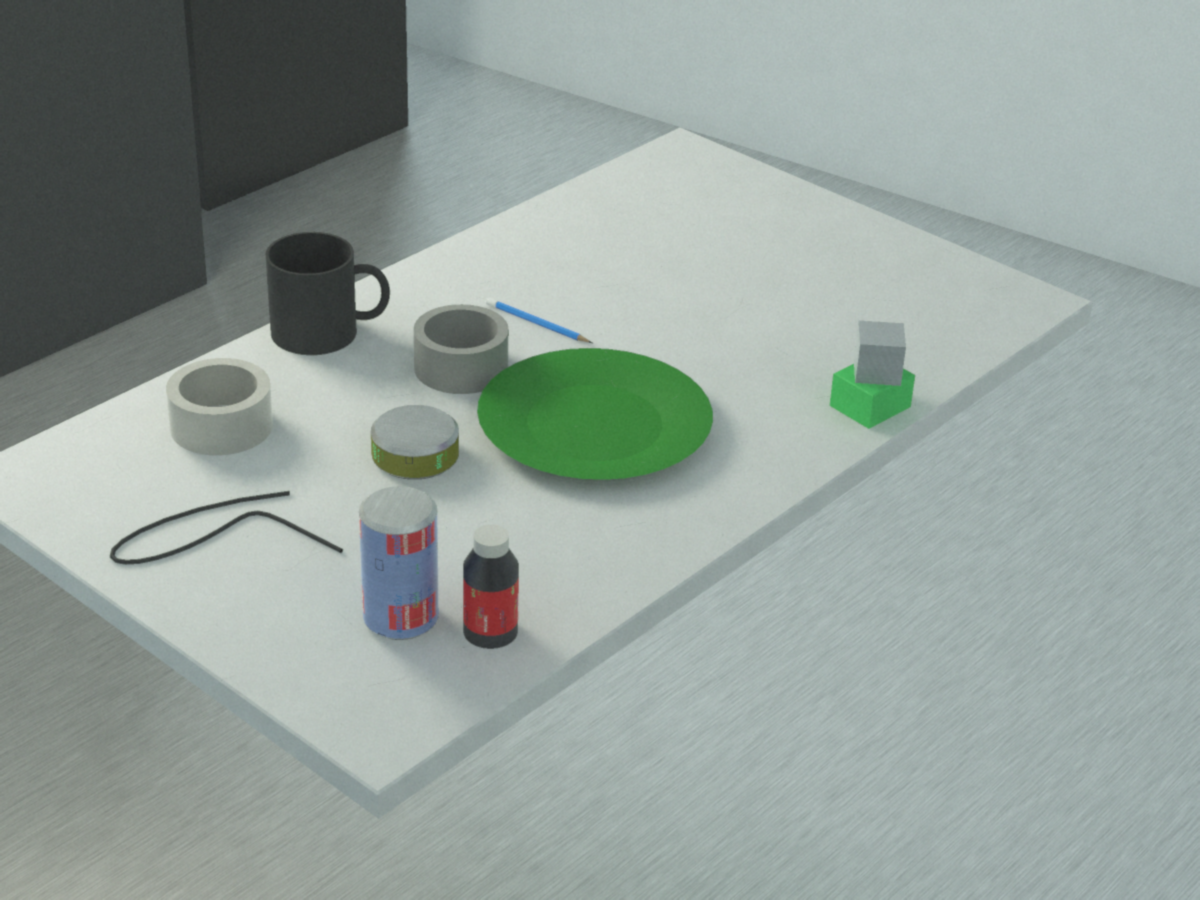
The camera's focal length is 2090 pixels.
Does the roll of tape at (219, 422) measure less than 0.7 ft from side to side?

Yes

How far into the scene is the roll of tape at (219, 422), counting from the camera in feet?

Roughly 6.6 ft

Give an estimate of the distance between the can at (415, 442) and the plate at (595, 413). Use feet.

Roughly 0.7 ft

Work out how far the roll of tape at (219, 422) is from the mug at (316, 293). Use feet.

Roughly 0.7 ft

